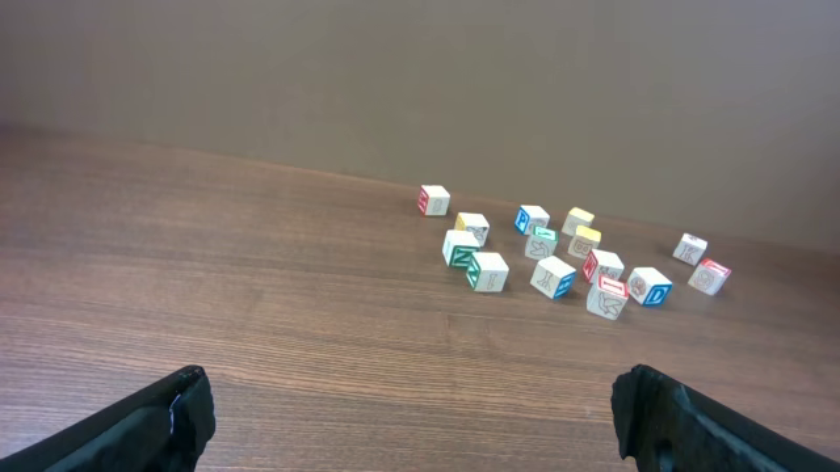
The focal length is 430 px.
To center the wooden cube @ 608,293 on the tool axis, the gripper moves 18.6 cm right and 16.4 cm down.
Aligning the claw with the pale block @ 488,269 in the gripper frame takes 6.6 cm right and 14.0 cm down.
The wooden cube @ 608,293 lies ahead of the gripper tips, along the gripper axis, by 28.4 cm.
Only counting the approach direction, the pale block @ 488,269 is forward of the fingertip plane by 28.9 cm.
